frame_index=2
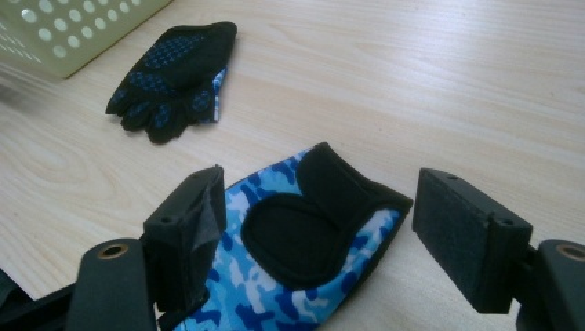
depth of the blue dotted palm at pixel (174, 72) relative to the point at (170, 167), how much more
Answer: Approx. 3.3 cm
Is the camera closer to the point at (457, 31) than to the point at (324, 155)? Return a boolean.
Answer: False
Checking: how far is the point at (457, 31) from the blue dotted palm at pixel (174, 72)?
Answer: Approx. 21.6 cm
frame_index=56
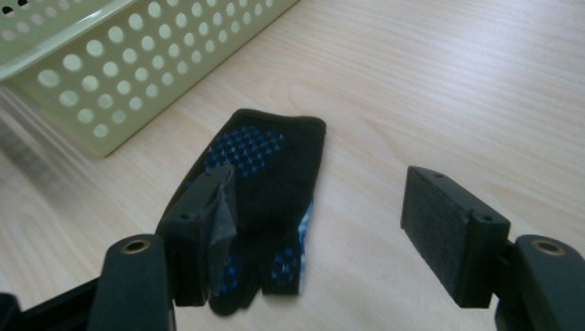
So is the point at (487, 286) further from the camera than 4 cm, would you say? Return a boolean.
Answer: True
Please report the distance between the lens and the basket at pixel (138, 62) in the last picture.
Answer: Approx. 19.9 cm
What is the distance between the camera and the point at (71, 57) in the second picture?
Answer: Approx. 16.6 cm
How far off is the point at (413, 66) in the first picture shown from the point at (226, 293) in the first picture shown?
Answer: Approx. 18.5 cm
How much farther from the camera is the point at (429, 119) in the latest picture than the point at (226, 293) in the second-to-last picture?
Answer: 6.5 cm
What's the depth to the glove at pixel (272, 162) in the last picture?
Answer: Approx. 18.7 cm
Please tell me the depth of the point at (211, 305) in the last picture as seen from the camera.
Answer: Approx. 15.5 cm
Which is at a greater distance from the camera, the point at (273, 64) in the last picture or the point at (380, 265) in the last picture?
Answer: The point at (273, 64) in the last picture
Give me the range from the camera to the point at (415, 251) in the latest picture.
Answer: Approx. 16.0 cm
